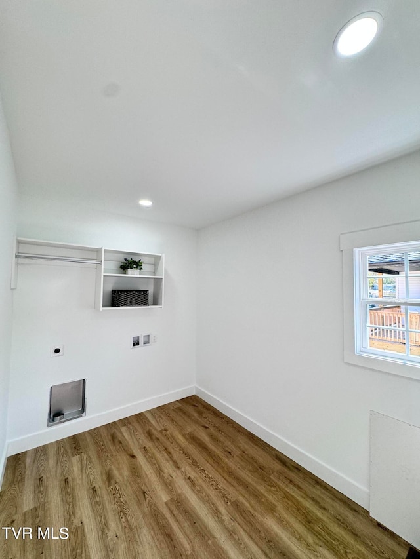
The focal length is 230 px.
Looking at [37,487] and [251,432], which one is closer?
[37,487]

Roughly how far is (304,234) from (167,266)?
6.16 feet

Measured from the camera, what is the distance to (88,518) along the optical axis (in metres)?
1.61

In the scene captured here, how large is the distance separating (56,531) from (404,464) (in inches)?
91.1

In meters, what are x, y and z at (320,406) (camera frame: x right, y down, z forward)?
(0.94, 1.08, 1.99)

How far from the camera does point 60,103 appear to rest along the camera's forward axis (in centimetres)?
117

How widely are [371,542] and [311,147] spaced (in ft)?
8.34

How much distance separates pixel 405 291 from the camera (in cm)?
162

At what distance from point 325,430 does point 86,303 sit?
8.72 feet

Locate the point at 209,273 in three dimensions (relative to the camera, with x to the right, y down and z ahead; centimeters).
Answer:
(0, -8, 333)

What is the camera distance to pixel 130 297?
2.74 meters

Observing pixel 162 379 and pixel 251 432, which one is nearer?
pixel 251 432

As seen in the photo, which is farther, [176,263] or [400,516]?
[176,263]

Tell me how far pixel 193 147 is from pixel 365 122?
0.98 m

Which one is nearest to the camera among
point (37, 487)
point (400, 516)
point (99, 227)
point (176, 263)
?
point (400, 516)

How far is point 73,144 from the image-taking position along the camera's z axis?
1.50 meters

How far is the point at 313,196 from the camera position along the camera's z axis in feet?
6.87

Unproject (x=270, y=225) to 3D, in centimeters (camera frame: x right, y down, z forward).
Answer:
(64, -58, 248)

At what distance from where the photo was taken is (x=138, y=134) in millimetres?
1387

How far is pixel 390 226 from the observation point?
1626 mm

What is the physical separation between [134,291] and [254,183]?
1.78 meters

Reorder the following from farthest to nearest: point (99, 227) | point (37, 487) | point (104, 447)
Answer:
1. point (99, 227)
2. point (104, 447)
3. point (37, 487)

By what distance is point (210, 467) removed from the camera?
2.08 m
